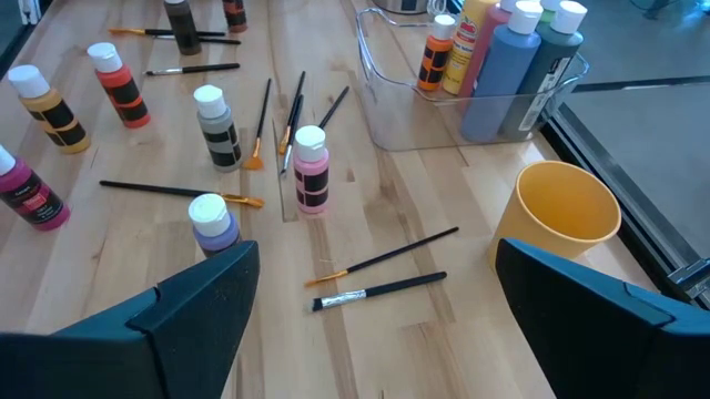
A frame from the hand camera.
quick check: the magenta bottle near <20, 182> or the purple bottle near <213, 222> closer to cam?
The purple bottle is nearer the lens.
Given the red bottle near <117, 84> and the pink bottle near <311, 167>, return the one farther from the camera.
The red bottle sits farther back.
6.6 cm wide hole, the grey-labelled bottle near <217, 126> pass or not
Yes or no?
Yes
